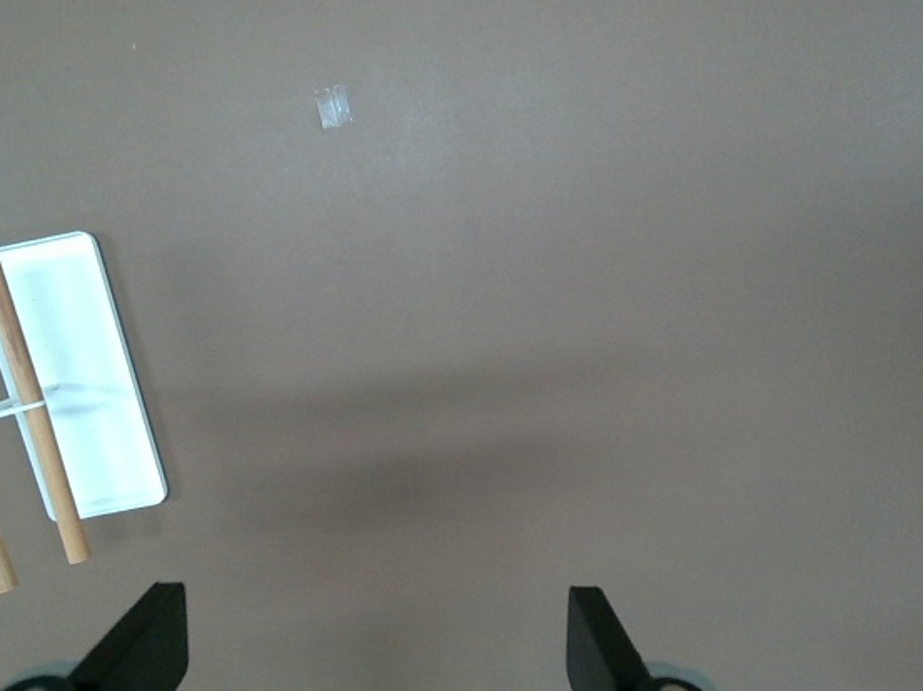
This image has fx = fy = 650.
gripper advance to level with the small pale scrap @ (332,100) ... 370 mm
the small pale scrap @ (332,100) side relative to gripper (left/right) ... left
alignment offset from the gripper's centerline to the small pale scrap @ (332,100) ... left 60 mm, then up 232 mm
